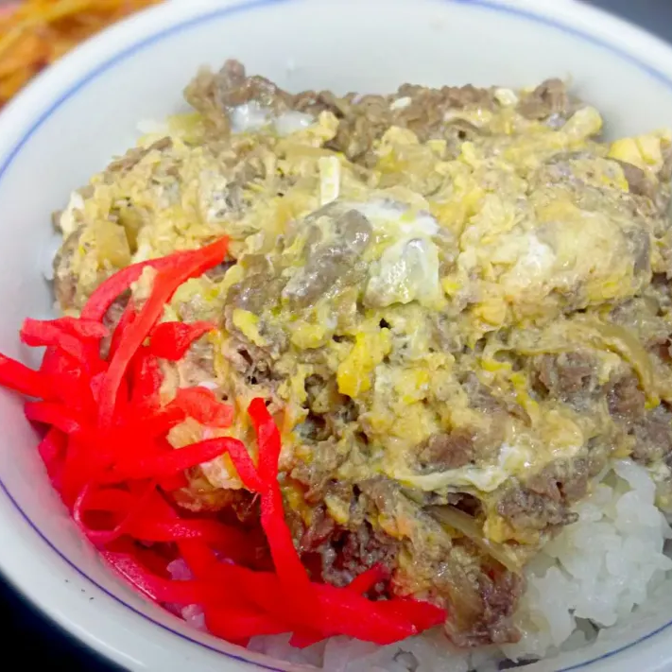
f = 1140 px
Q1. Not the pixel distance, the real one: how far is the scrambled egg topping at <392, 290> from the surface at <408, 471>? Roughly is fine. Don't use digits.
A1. three centimetres

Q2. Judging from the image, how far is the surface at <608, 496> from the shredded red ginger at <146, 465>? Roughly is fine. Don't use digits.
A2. eight centimetres

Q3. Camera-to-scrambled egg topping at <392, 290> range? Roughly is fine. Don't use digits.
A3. twenty centimetres

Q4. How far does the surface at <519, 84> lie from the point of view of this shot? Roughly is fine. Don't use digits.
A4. twenty-four centimetres

